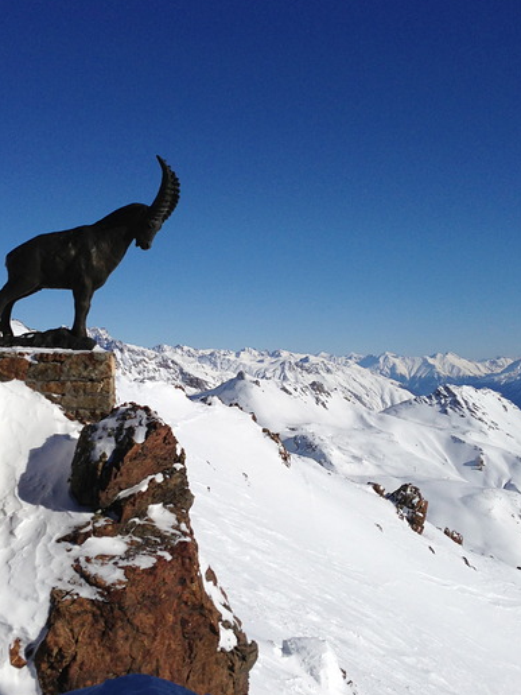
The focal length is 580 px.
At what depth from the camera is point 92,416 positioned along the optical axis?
8.36 meters

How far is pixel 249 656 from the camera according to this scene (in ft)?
24.5

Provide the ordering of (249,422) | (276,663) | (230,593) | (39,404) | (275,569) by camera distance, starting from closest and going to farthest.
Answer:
(39,404)
(276,663)
(230,593)
(275,569)
(249,422)

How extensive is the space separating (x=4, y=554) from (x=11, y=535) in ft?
0.93

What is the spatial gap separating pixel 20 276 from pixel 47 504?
11.2 ft

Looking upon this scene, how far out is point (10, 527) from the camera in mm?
6902

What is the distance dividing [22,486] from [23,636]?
2133 mm

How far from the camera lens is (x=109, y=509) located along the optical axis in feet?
23.1

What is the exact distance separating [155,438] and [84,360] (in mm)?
1881

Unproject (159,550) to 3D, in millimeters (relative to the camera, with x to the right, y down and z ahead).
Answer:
(-1216, 2434, 6819)

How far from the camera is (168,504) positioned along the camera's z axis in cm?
749

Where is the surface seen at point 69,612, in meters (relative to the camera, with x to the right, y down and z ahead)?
(-2.03, 2.82, 5.97)

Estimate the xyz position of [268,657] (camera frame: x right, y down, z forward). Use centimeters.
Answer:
(13, 571, 1056)

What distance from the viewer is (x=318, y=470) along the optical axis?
3322cm

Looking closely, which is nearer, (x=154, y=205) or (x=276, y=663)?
(x=154, y=205)

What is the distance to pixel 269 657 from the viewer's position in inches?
417

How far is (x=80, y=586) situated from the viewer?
20.4 feet

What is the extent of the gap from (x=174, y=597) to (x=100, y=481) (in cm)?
163

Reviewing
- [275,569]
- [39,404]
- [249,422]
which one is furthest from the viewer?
[249,422]

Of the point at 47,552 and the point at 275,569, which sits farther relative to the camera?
the point at 275,569

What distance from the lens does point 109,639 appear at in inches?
235

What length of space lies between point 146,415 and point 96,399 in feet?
4.37

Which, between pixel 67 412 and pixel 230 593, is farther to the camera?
pixel 230 593
